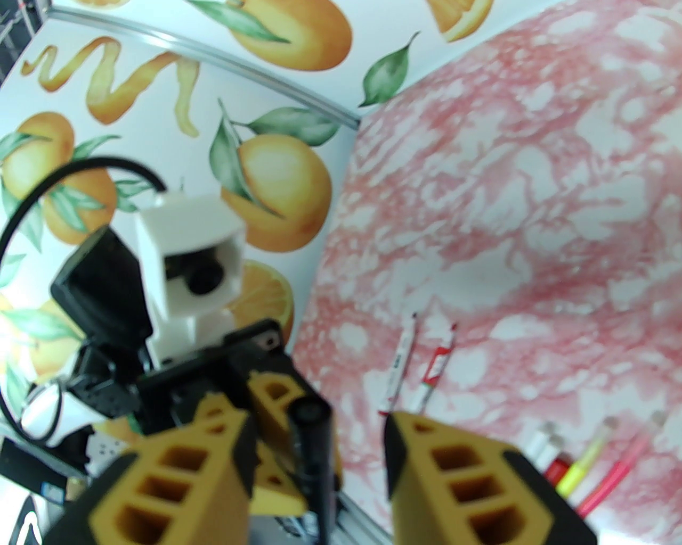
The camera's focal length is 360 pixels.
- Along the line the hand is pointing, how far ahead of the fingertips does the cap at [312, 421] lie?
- ~0.2 inches
